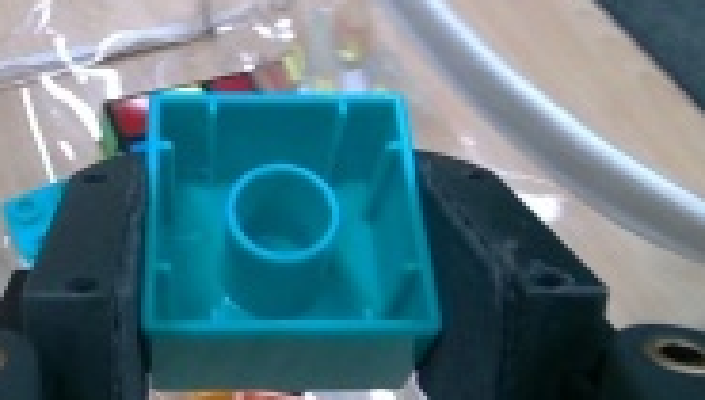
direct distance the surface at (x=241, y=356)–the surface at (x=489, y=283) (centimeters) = 2.7
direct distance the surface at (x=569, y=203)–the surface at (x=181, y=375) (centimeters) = 32.9
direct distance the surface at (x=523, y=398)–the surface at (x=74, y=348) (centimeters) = 3.9
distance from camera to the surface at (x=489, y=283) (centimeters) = 7.7
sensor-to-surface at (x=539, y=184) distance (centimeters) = 39.5
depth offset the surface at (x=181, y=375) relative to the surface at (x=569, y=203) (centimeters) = -30.8
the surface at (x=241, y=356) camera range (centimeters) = 8.7
